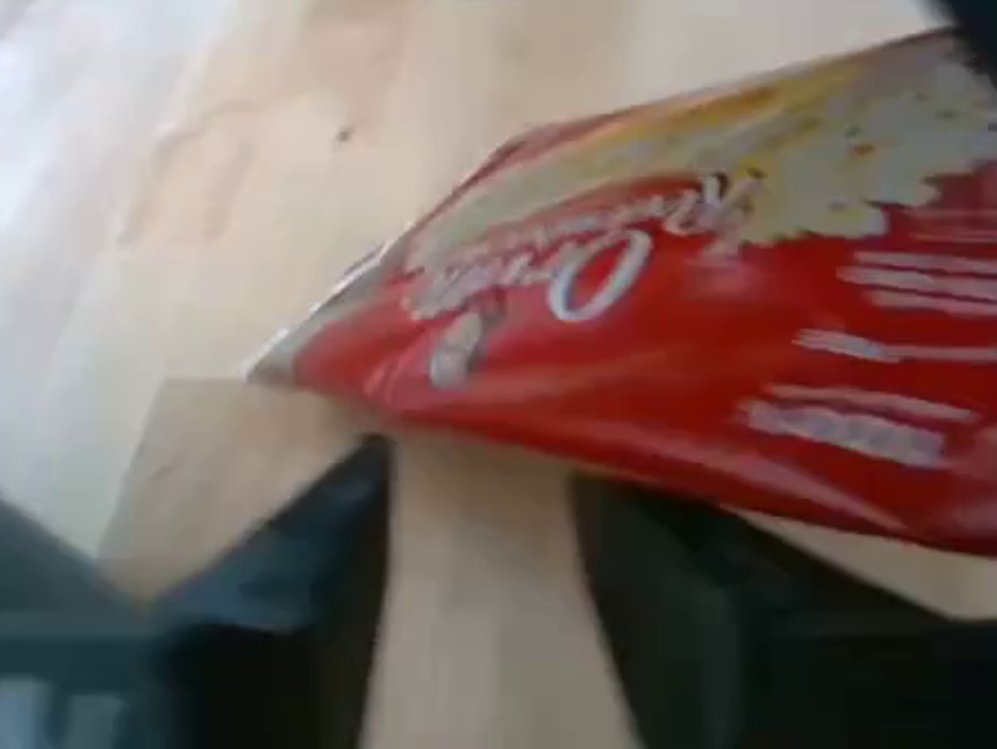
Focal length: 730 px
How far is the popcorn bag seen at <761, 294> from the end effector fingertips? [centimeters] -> 4.7 centimeters
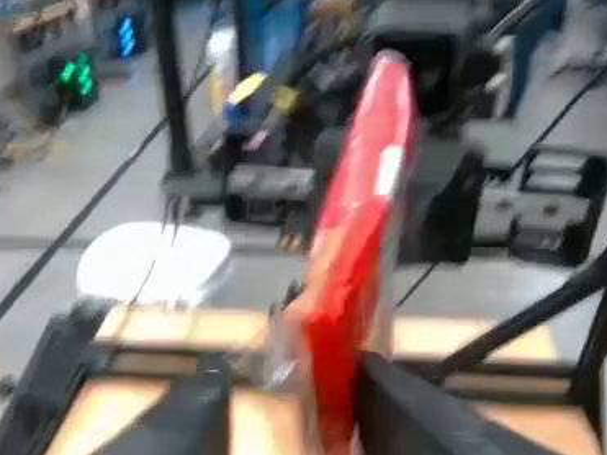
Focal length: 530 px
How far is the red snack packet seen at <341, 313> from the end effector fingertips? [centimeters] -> 2.2 centimeters
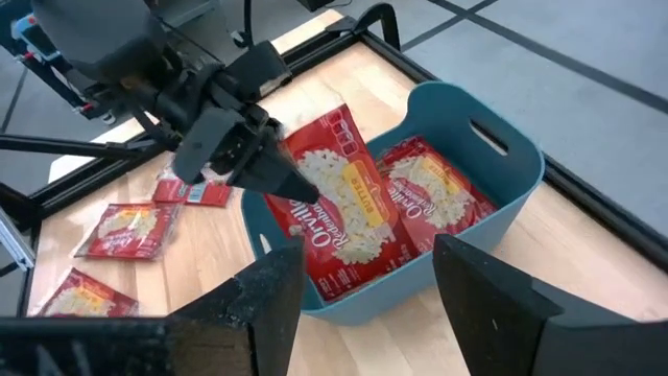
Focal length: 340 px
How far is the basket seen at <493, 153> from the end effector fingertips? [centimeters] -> 30.7 centimeters
